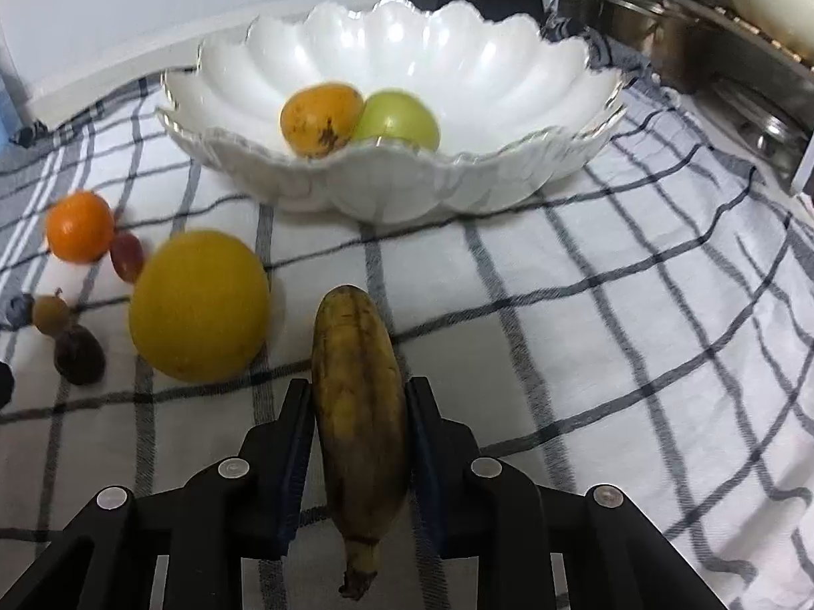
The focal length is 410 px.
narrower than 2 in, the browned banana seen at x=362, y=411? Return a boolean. true
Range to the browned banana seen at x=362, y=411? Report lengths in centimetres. 9.8 cm
